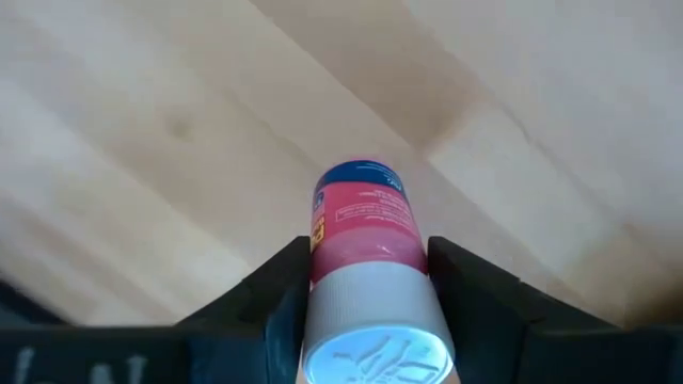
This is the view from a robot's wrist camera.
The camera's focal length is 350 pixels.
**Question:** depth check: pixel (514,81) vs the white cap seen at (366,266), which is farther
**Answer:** Pixel (514,81)

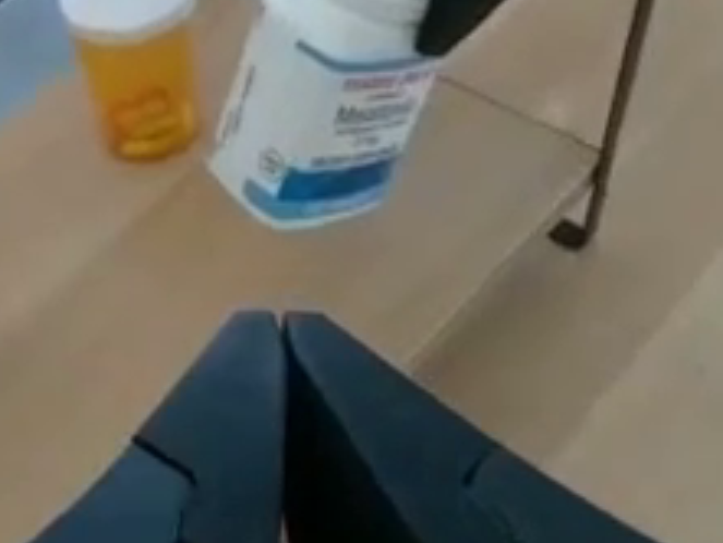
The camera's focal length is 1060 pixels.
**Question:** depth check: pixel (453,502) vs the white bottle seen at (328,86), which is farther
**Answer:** The white bottle seen at (328,86)

